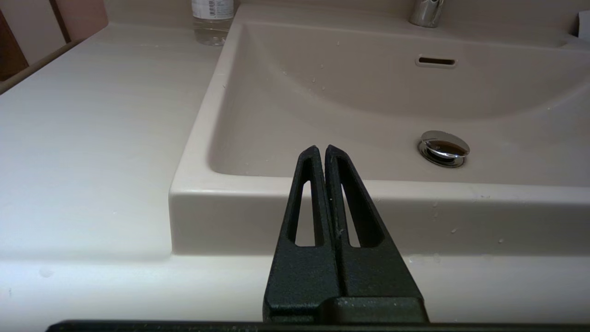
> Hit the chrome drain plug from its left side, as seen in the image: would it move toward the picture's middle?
no
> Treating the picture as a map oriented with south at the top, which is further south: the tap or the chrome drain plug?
the tap
